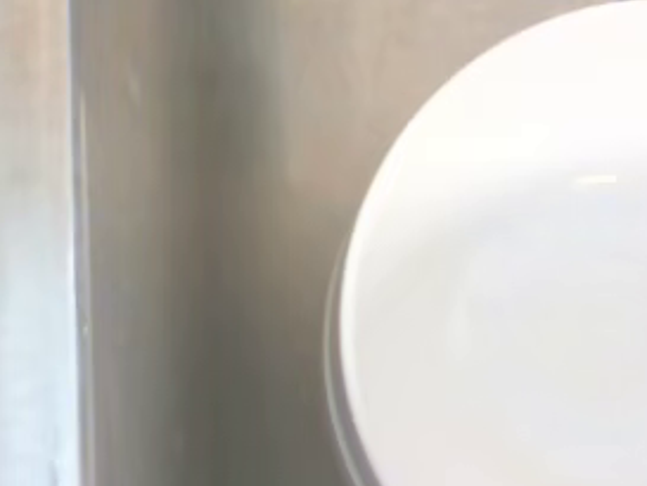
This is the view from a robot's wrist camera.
Point (292, 380) appears at a camera distance of 15.8 in.
Point (378, 243) appears at a camera distance of 12.0 in.
Point (399, 430) appears at a camera distance of 12.0 in.
Point (596, 157) appears at a camera distance of 12.2 in.
Point (373, 250) appears at a camera distance of 12.0 in.
Point (77, 133) appears at a camera distance of 8.9 in.
